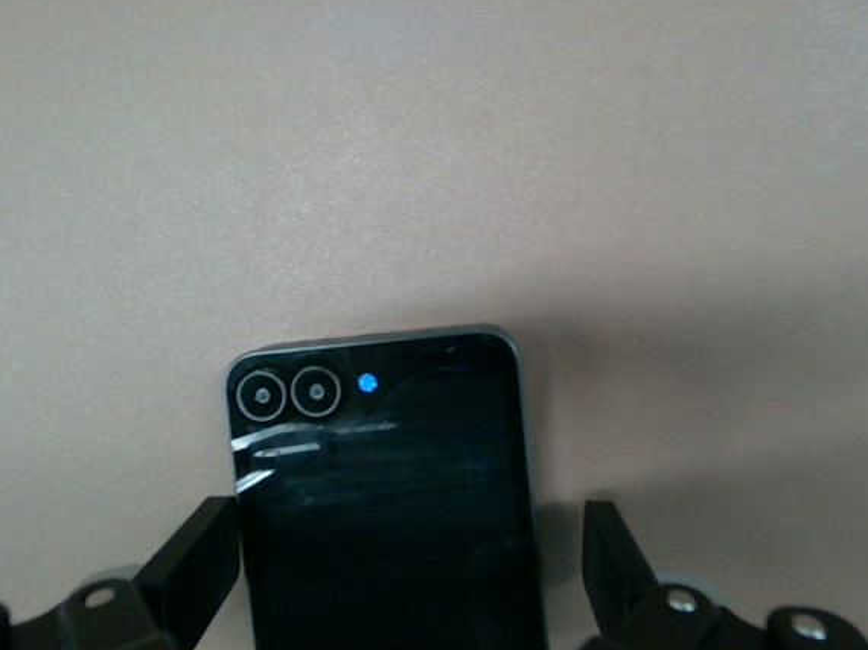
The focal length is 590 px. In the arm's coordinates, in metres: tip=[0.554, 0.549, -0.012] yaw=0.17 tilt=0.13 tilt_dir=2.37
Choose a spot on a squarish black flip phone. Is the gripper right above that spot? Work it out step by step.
Squarish black flip phone: pixel (382, 497)
Going straight down, the gripper lands at: (415, 515)
Gap right in the picture ~ -0.004 m
Gap up in the picture ~ 0.015 m
Picture right, in the arm's axes = (cos(yaw), sin(yaw)) = (cos(0.17), sin(0.17)) = (0.986, 0.169)
Picture up, in the arm's axes = (-sin(yaw), cos(yaw)) = (-0.169, 0.986)
Move = gap right * picture right + gap up * picture up = -0.004 * (0.986, 0.169) + 0.015 * (-0.169, 0.986) = (-0.006, 0.014) m
New position = tip + move = (0.554, 0.549) + (-0.006, 0.014) = (0.548, 0.563) m
Length of the move = sqrt((-0.006)**2 + 0.014**2) = 0.015 m
Lined up (within 0.02 m)? 0.015 < 0.02, so yes
